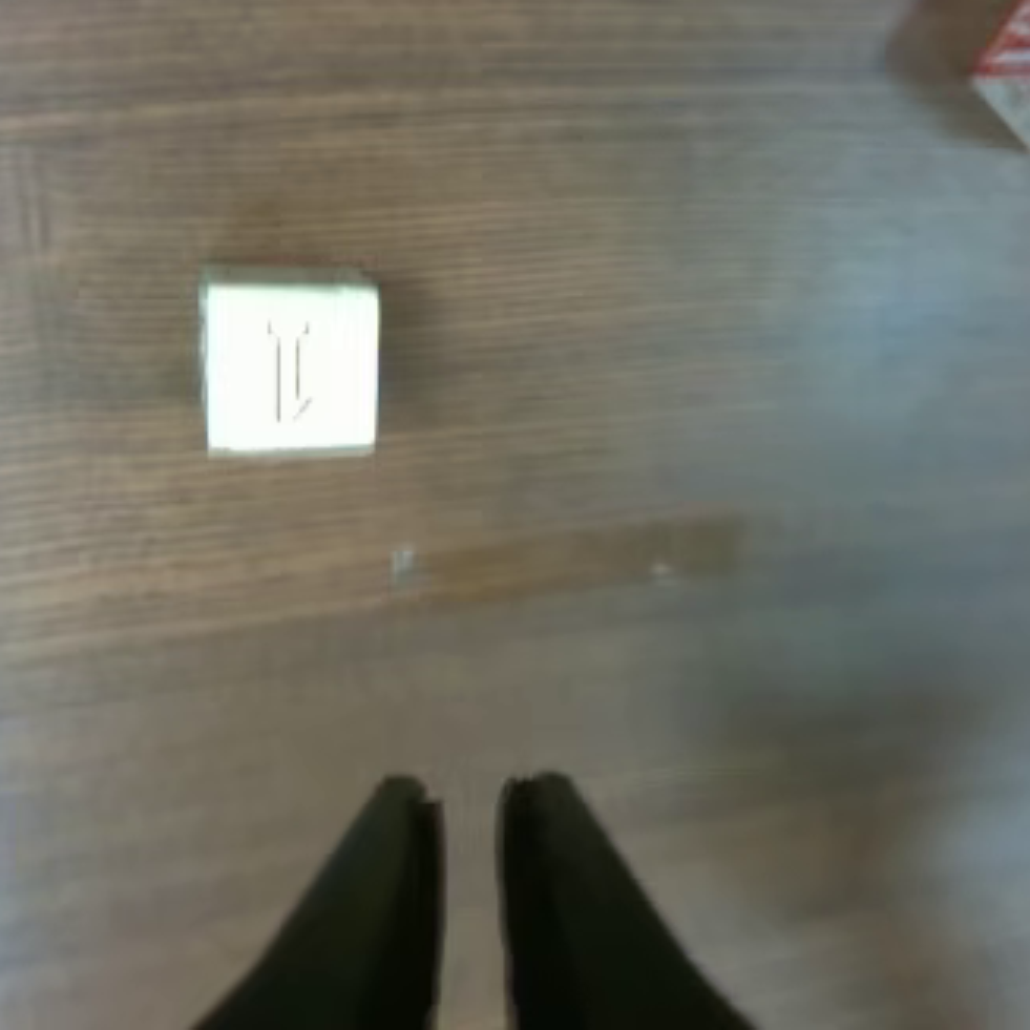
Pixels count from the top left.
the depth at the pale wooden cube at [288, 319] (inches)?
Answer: The pale wooden cube at [288, 319] lies at roughly 7.1 in from the camera.
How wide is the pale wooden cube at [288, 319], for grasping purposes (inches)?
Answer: In reality, the pale wooden cube at [288, 319] is 1.2 in wide.
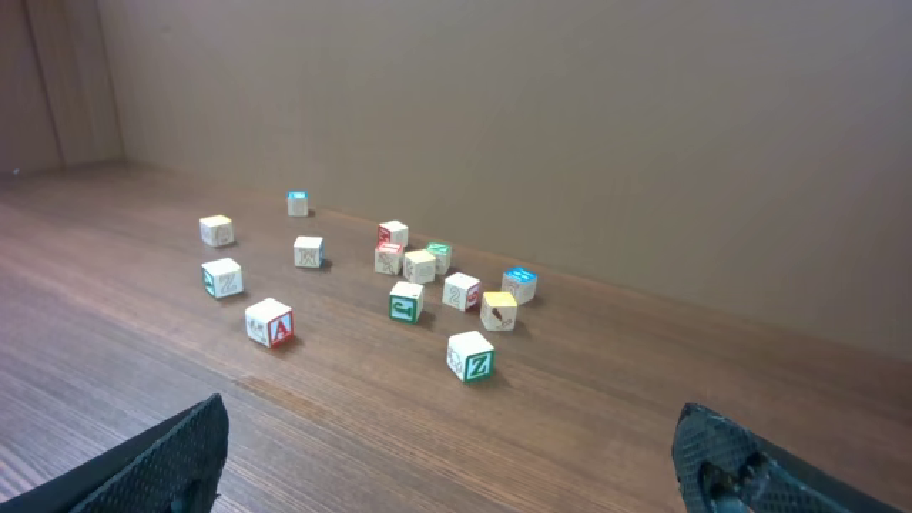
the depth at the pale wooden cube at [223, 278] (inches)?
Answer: The pale wooden cube at [223, 278] lies at roughly 19.0 in from the camera.
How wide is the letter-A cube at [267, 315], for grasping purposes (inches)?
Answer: In reality, the letter-A cube at [267, 315] is 1.6 in wide.
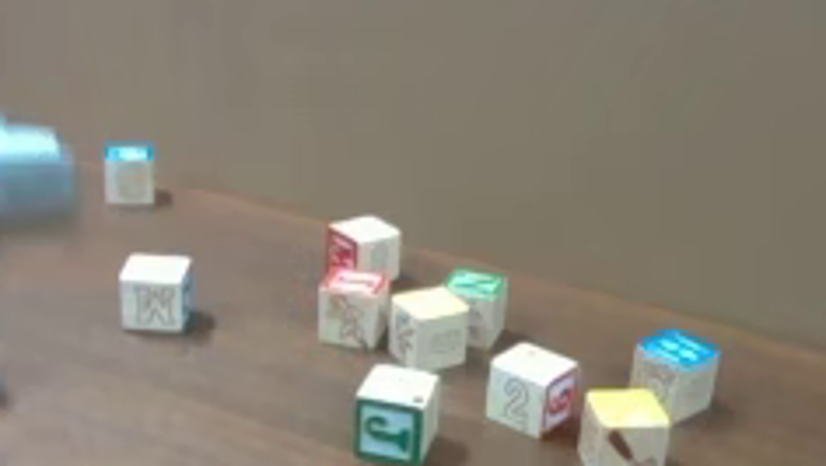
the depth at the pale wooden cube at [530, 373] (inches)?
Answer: The pale wooden cube at [530, 373] lies at roughly 19.8 in from the camera.
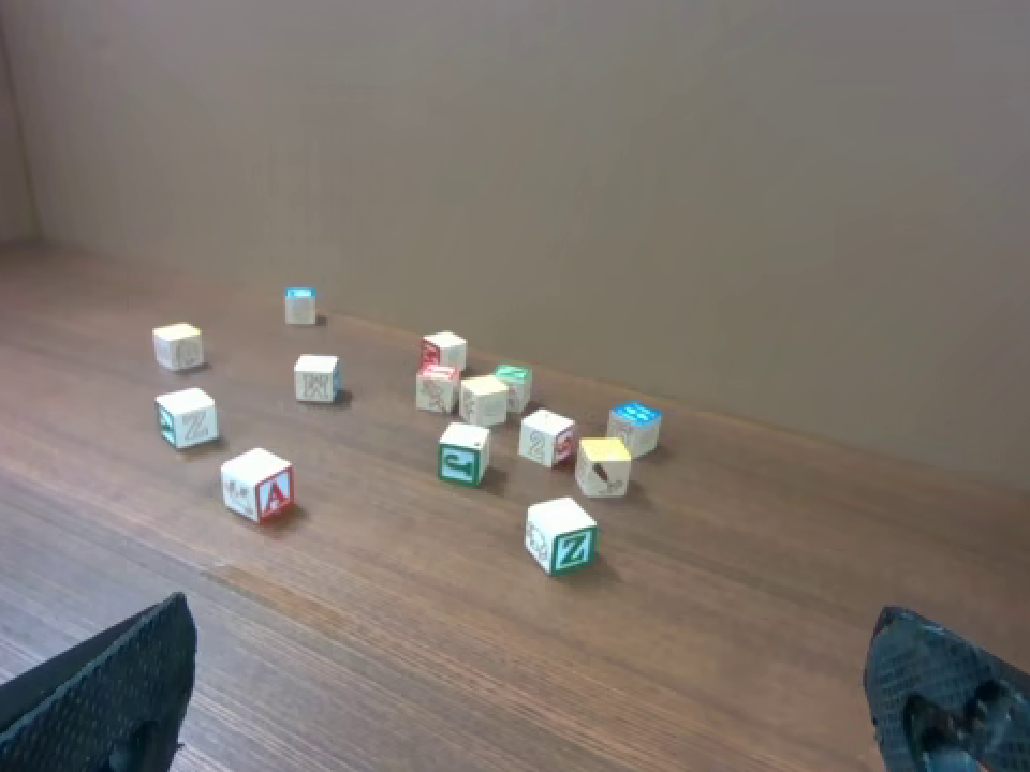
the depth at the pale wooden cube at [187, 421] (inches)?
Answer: The pale wooden cube at [187, 421] lies at roughly 19.0 in from the camera.
